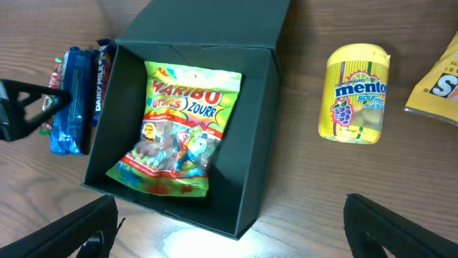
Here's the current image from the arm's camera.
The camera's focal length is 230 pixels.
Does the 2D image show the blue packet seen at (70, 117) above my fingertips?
yes
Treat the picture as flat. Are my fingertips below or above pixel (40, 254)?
above
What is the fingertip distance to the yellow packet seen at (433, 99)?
24.8 cm
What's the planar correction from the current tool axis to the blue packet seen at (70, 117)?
24.9 cm left; 6.5 cm down
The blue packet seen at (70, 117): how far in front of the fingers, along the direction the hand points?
26.3 cm
